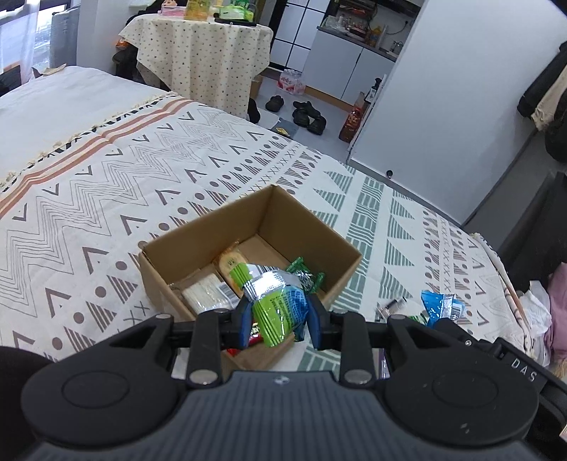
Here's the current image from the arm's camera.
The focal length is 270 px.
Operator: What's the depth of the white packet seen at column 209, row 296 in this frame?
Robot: 0.279 m.
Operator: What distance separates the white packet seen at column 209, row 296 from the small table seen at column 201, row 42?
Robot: 0.816 m.
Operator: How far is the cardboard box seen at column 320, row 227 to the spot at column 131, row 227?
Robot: 0.272 m.
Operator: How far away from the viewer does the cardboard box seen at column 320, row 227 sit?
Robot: 0.326 m.
